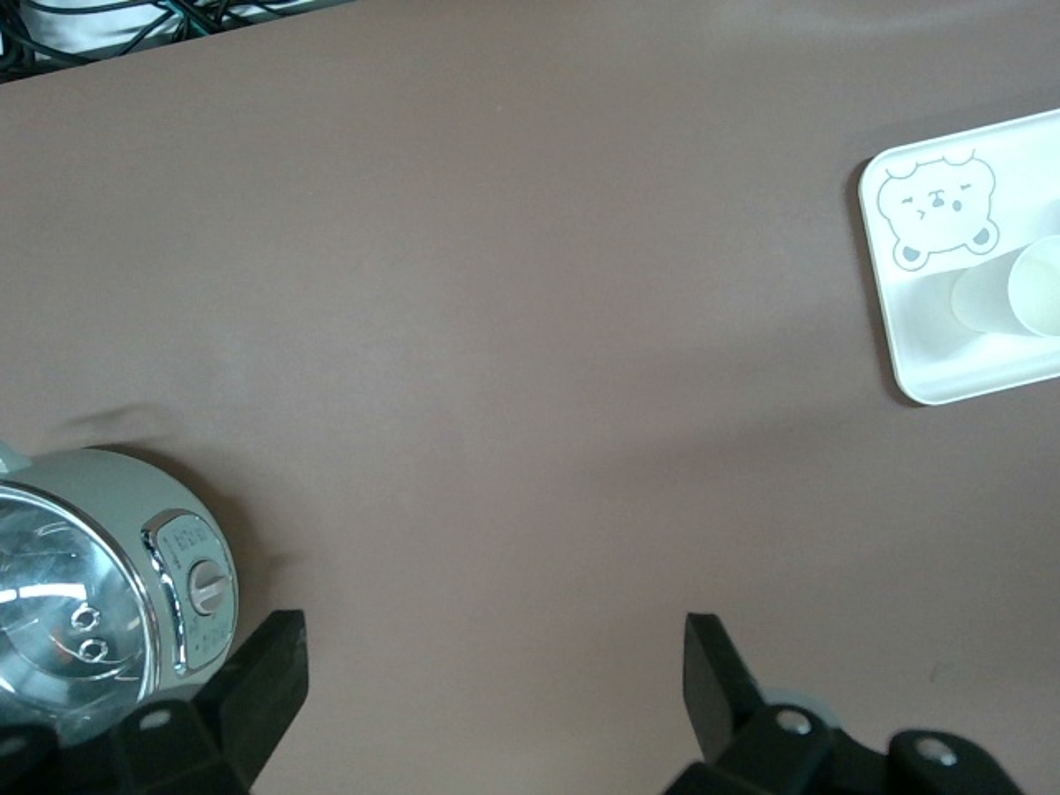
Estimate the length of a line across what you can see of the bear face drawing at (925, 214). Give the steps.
True size ≈ 8.8 cm
Endpoints: (889, 223), (989, 199)
Size in the image = √((989 - 889)² + (223 - 199)²) = 103 px
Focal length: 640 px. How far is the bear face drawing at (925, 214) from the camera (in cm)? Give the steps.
Depth = focal length × true size / size in the image = 640 × 8.8 / 103 = 54.7 cm
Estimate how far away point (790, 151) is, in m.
0.545
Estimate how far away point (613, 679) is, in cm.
57.2
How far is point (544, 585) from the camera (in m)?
0.567
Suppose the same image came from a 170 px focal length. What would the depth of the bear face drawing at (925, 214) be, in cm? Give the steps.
Depth = focal length × true size / size in the image = 170 × 8.8 / 103 = 14.5 cm
